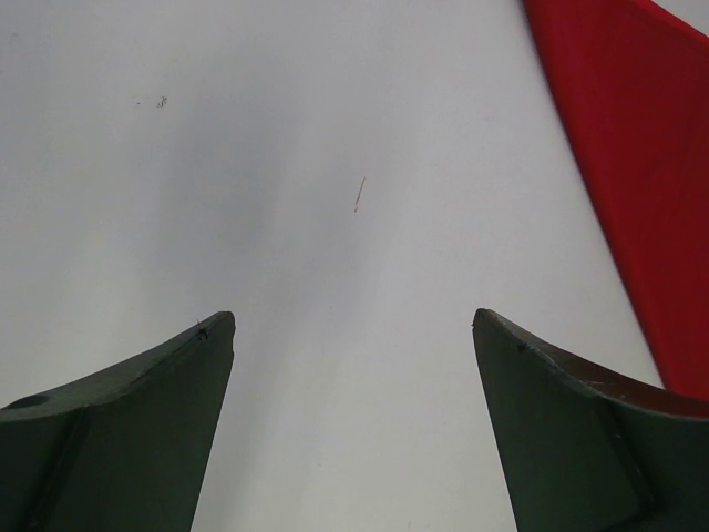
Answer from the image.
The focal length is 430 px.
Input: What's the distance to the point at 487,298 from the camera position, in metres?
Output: Roughly 0.328 metres
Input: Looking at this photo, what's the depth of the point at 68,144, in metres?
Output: Roughly 0.265 metres
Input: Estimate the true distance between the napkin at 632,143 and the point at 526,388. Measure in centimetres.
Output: Roughly 32.9 centimetres
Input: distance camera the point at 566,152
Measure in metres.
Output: Roughly 0.339 metres
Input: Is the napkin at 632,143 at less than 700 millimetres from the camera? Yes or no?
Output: Yes
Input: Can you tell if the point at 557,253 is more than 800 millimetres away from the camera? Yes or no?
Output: No
